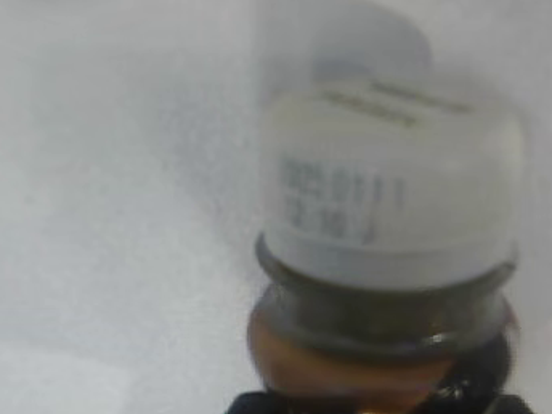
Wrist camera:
> Please tell me the depth of the coffee at (389, 207) as seen from the camera.
About 8.1 cm
> As seen in the photo, which lies farther from the camera: point (201, 20) or point (458, 174)?
Point (201, 20)
> Determine the distance from point (45, 215) to the coffee at (389, 207).
About 6.6 cm
> What's nearer the camera in this picture, point (459, 202) or point (45, 215)?
Point (459, 202)
> distance from camera to point (312, 405)?
About 9.0 cm
> If you measured straight from point (312, 405) to point (201, 106) with a ruler, what would you get?
About 4.8 cm
> From this vantage point, how far off is point (201, 106)?
About 11.6 cm
> What's the camera depth reading for point (211, 64)?
About 11.3 cm
